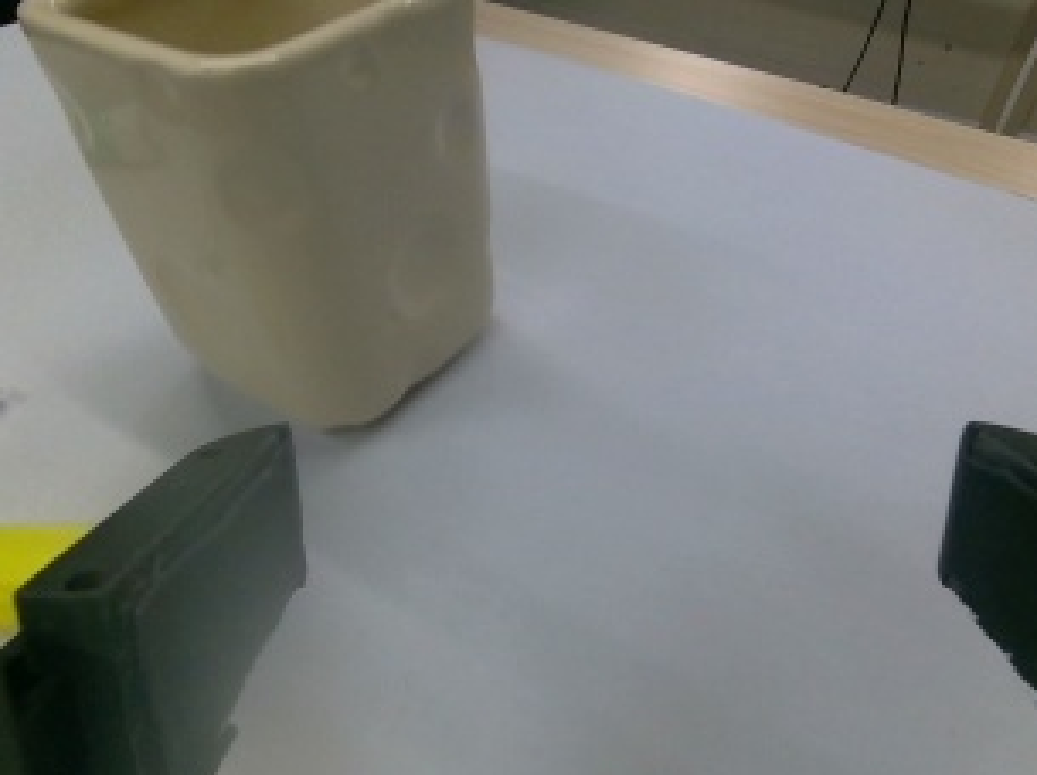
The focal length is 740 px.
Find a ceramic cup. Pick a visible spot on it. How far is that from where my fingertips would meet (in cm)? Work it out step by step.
Where the fingertips would meet: pixel (614, 450), depth: about 11.2 cm
Ceramic cup: pixel (273, 117), depth: about 14.0 cm
Ahead = object depth - fingertip depth = 14.0 - 11.2 = 2.8 cm
Right of the fingertips: about -6.3 cm
Down from the fingertips: about -6.2 cm
Distance = sqrt(ahead^2 + right^2 + down^2) = sqrt(2.8^2 + (-6.3)^2 + (-6.2)^2) = 9.3 cm
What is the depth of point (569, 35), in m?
0.477
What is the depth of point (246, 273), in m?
0.167
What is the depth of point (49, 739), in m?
0.061
